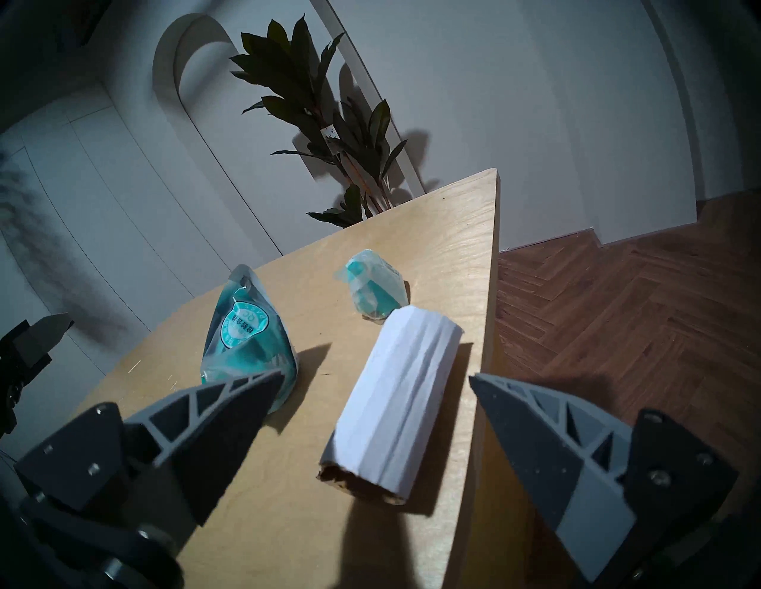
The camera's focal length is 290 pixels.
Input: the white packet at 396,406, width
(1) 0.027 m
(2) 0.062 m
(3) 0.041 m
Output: 3
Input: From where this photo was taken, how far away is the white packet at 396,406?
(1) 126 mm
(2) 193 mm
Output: 1
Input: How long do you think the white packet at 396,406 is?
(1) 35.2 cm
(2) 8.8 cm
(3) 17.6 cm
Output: 2
